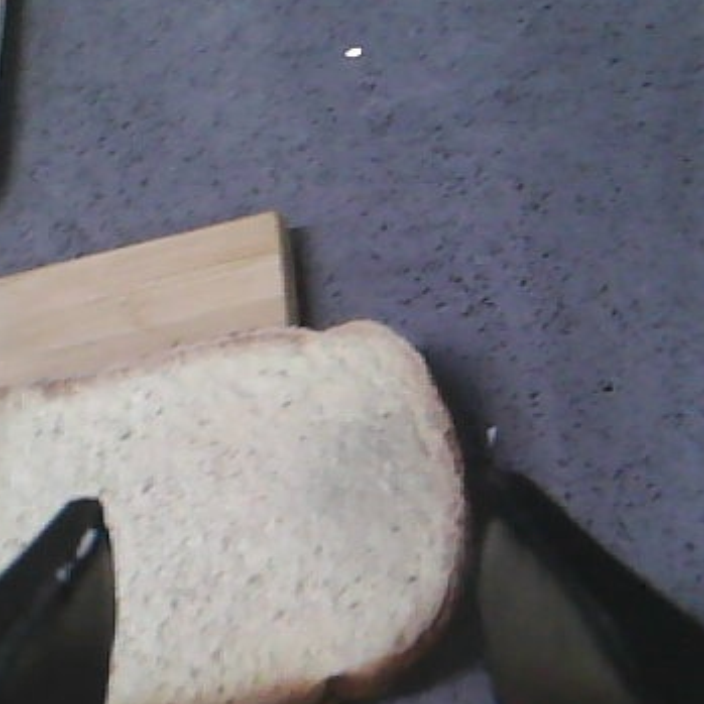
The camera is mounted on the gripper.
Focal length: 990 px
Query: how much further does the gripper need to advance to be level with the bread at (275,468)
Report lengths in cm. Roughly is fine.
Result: 13
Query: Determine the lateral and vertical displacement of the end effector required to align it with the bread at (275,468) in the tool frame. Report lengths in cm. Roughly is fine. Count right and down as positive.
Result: (-1, 7)
